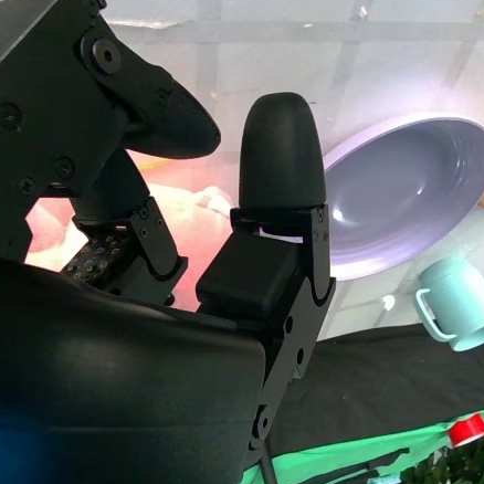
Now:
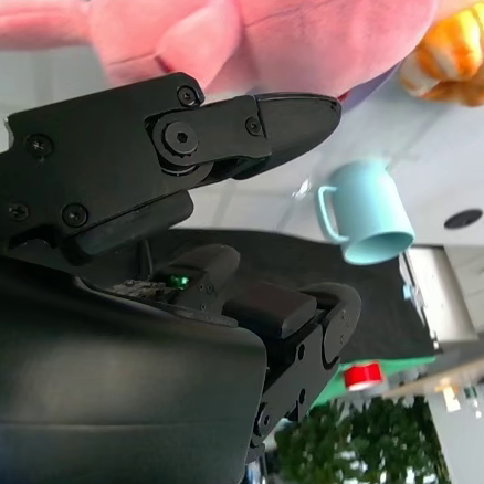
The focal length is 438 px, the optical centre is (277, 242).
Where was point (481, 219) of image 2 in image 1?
out of view
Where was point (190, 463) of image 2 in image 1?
on the gripper
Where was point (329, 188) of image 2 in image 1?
[424, 290]
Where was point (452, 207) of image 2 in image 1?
out of view
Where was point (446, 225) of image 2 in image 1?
out of view
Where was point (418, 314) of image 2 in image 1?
out of view
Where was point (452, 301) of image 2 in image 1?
out of view
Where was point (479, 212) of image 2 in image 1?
out of view
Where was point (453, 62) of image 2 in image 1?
out of view
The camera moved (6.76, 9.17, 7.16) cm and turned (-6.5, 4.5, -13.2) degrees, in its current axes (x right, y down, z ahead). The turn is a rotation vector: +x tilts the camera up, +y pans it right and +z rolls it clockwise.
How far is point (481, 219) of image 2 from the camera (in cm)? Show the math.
In image 1: out of view, so can't triangulate
Depth by eye ≈ 67.0 cm
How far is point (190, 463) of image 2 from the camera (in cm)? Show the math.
In image 1: it moves with the camera, so can't triangulate
Depth by eye ≈ 7.5 cm
